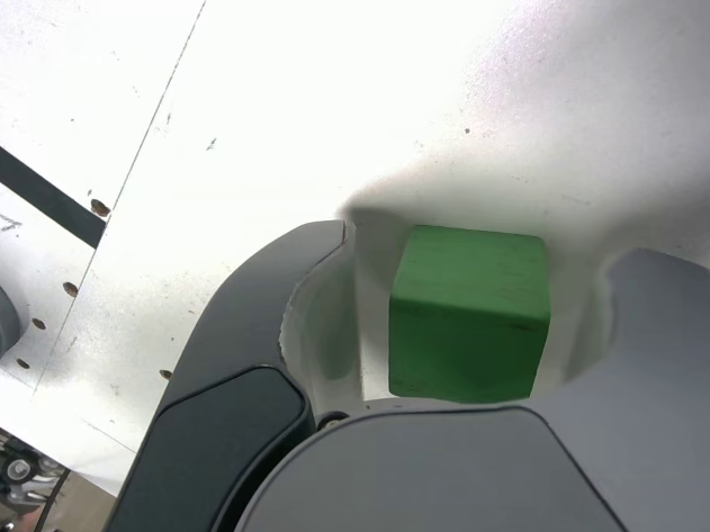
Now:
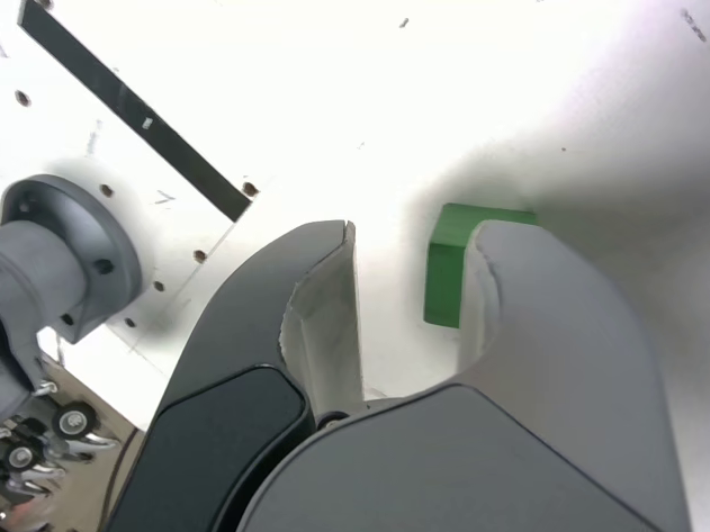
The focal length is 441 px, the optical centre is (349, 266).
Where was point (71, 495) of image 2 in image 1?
[75, 502]
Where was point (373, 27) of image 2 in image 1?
out of view
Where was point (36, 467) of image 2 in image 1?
[36, 477]
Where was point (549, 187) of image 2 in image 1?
[452, 183]
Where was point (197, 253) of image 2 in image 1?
[67, 286]
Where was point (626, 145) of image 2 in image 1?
[544, 121]
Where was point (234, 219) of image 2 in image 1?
[94, 245]
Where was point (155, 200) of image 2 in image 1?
[1, 227]
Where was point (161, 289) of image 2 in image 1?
[42, 327]
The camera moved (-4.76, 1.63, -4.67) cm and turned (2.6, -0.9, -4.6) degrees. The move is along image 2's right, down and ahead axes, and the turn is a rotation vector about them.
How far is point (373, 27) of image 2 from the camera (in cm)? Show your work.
In image 1: out of view, so can't triangulate
Estimated depth ≈ 17.3 cm
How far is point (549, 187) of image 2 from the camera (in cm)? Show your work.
In image 1: (452, 183)
Lens distortion: small
Without the rotation = (452, 183) rotated by (-2.6, 0.9, 4.6) degrees = (464, 212)
Shift in x = 464 − 549 = -85 px
Pixels from centre = 464 − 349 = 115 px
Depth = (focal length × move right − pixels from centre × move ahead) / shift = (441 × (-4.76) − 115 × (-4.67)) / (-85) = (-2099.16 − (-537.05)) / (-85) = -1562.11 / (-85) = 18.4 cm
